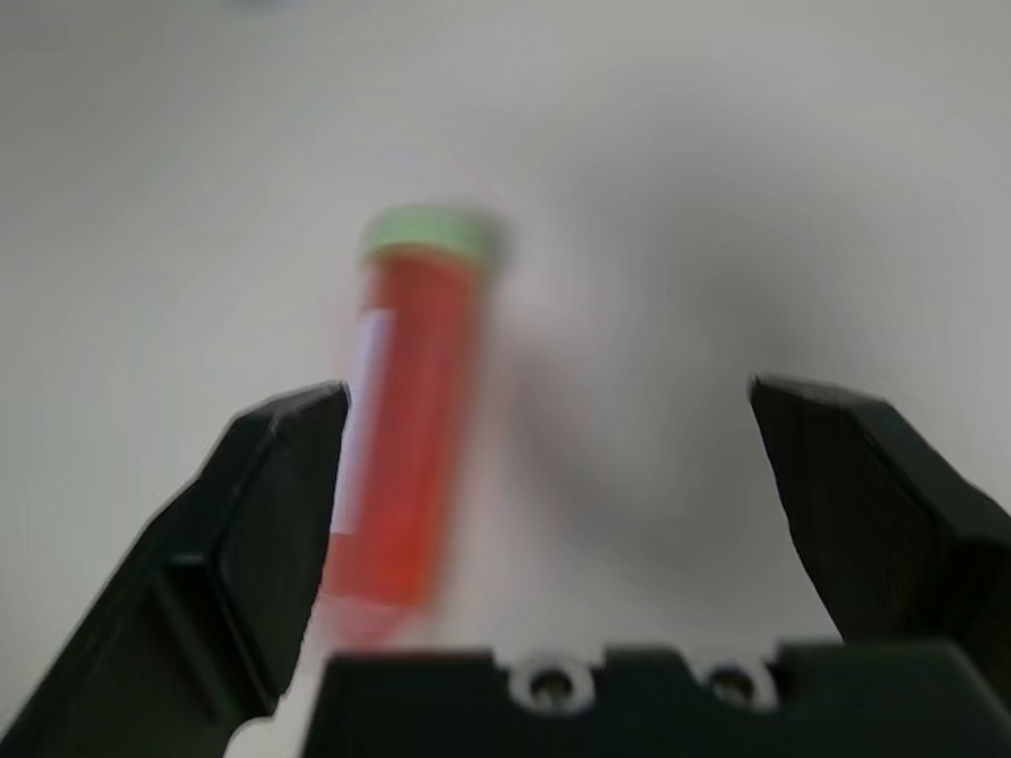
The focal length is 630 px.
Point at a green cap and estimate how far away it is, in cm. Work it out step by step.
Location: (462, 232)
Edges: (367, 230), (495, 237)
Apparent span = √((495 − 367)² + (237 − 230)²) = 128 px
True span ≈ 3.7 cm
Depth = focal length × true span / apparent span = 630 × 3.7 / 128 = 18.2 cm
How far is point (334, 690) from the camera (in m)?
0.048
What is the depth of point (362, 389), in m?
0.156
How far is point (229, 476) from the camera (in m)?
0.067
